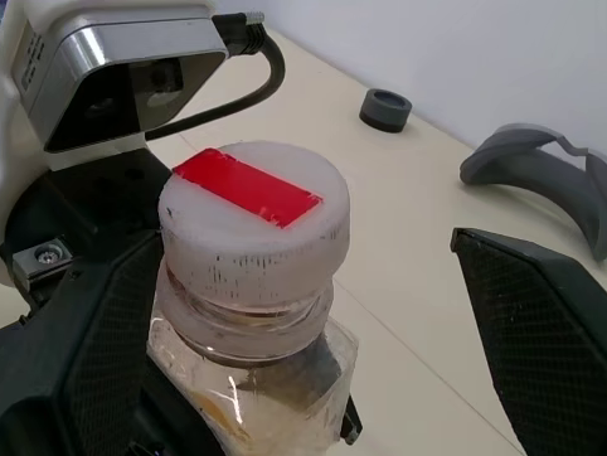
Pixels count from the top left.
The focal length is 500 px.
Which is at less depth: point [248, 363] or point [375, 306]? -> Closer: point [248, 363]
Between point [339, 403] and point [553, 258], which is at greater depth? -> My answer is point [339, 403].
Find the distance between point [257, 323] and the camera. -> It's about 4 inches away.
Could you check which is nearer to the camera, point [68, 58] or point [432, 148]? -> Looks like point [68, 58].
